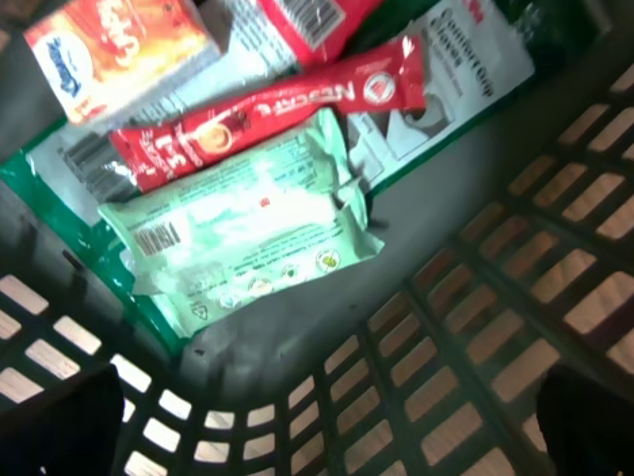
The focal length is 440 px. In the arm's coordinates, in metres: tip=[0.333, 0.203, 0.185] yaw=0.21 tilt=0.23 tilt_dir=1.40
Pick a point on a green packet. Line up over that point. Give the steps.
Green packet: at (249, 227)
Going straight down, the gripper lands at: (302, 238)
Offset right in the picture ≈ -0.025 m
Offset up in the picture ≈ 0.005 m
Picture right, in the arm's axes = (cos(yaw), sin(yaw)) = (cos(0.21), sin(0.21)) = (0.978, 0.208)
Picture up, in the arm's axes = (-sin(yaw), cos(yaw)) = (-0.208, 0.978)
Move = offset right × picture right + offset up × picture up = -0.025 × (0.978, 0.208) + 0.005 × (-0.208, 0.978) = (-0.025, 0.000) m
New position = tip + move = (0.333, 0.203) + (-0.025, 0.000) = (0.308, 0.203) m
Length of the move = √((-0.025)² + 0.000²) = 0.025 m
Lined up before moving (within 0.02 m)? 0.025 ≥ 0.02, so no
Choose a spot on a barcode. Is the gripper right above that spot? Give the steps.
Barcode: at (156, 238)
Going straight down, the gripper lands at: (302, 238)
Offset right in the picture ≈ -0.074 m
Offset up in the picture ≈ -0.002 m
Picture right, in the arm's axes = (cos(yaw), sin(yaw)) = (cos(0.21), sin(0.21)) = (0.978, 0.208)
Picture up, in the arm's axes = (-sin(yaw), cos(yaw)) = (-0.208, 0.978)
Move = offset right × picture right + offset up × picture up = -0.074 × (0.978, 0.208) + (-0.002) × (-0.208, 0.978) = (-0.072, -0.017) m
New position = tip + move = (0.333, 0.203) + (-0.072, -0.017) = (0.261, 0.186) m
Length of the move = √((-0.072)² + (-0.017)²) = 0.074 m
Lined up (within 0.02 m)? 0.074 ≥ 0.02, so no
